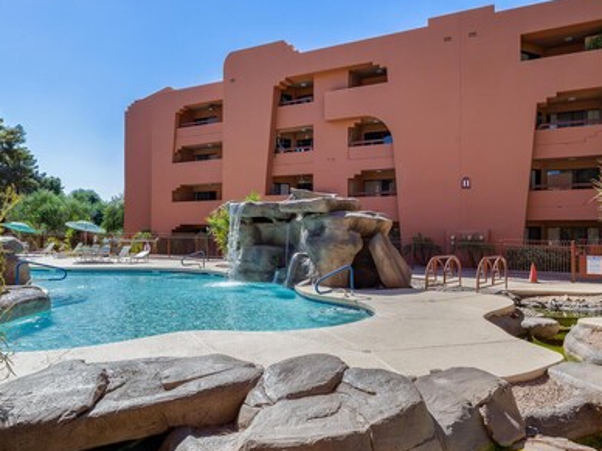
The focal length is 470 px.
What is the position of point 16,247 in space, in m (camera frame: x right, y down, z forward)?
(-6.51, 0.51, 11.16)

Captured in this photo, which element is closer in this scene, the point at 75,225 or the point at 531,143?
the point at 531,143

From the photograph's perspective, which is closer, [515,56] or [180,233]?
[515,56]

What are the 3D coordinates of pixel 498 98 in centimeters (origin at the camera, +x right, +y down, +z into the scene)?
(798, -510, 1893)

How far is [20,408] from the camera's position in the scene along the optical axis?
9.88ft

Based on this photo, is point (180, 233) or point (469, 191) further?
point (180, 233)

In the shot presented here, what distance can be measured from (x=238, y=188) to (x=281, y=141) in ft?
13.0

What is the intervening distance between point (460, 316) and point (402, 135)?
592 inches

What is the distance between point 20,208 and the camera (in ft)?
110

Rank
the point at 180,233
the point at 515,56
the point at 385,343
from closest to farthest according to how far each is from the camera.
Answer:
the point at 385,343, the point at 515,56, the point at 180,233

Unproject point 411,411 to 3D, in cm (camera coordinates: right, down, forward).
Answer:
(70, 117, 293)

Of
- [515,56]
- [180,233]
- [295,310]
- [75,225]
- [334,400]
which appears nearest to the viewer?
[334,400]

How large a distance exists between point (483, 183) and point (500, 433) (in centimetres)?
1717

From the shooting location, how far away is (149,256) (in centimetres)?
2383

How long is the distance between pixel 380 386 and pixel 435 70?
63.5 feet

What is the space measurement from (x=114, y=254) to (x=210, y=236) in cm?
463

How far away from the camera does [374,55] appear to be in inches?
860

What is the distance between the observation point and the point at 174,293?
11.7 m

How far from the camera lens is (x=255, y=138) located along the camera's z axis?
25205mm

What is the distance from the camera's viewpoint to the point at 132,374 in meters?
3.61

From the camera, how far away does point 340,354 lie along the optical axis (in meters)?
4.87

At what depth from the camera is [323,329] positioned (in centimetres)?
612

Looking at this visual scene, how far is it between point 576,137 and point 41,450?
20.1 m
